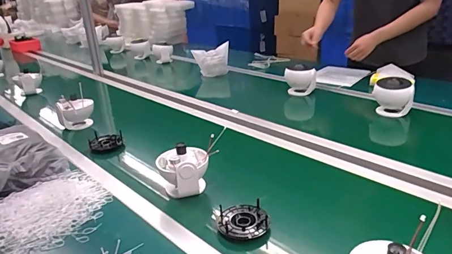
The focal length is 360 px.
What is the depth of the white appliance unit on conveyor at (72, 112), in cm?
128.9
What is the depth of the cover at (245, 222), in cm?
72.1
